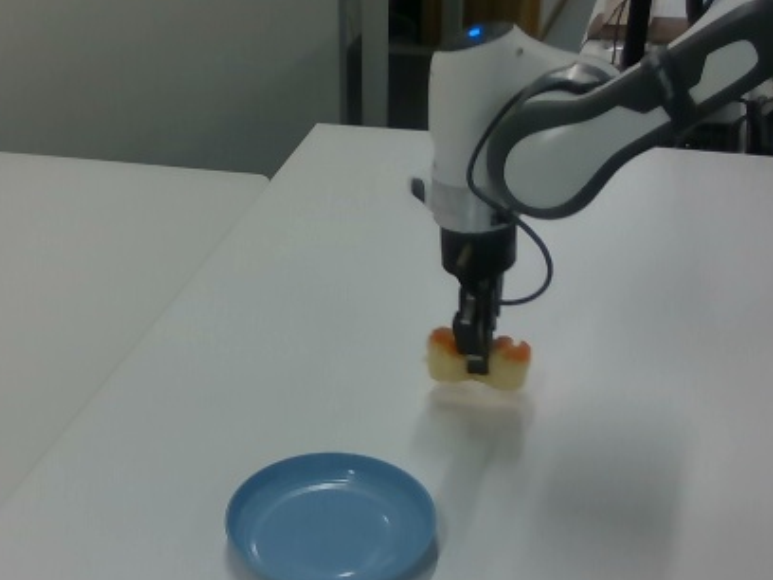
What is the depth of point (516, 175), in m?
0.963
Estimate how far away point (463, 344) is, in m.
1.183
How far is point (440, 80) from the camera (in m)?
1.040
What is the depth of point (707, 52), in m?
0.877
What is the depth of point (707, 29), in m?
0.878
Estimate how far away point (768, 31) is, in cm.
85.9
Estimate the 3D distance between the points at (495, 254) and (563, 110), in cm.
21.0
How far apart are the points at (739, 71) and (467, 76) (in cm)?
23.4
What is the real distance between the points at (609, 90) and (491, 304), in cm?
29.2
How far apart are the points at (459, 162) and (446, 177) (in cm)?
2.1
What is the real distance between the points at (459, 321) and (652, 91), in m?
0.309
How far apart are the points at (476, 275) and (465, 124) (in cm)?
15.9
